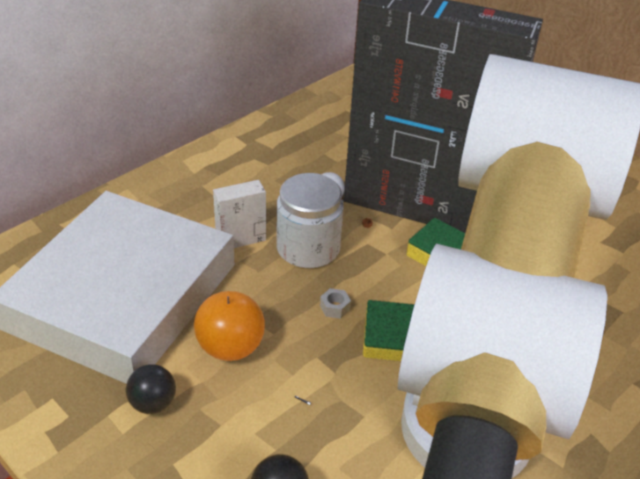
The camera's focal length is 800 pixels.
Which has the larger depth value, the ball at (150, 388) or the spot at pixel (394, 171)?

The spot at pixel (394, 171) is farther.

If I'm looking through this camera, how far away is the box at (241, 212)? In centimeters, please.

The box at (241, 212) sits about 102.0 cm away.

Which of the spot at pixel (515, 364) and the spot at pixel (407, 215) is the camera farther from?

The spot at pixel (407, 215) lies farther out.

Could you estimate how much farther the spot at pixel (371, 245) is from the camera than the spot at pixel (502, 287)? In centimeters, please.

Just about 55.6 cm.

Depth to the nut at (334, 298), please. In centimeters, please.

Maybe 98.7 cm.

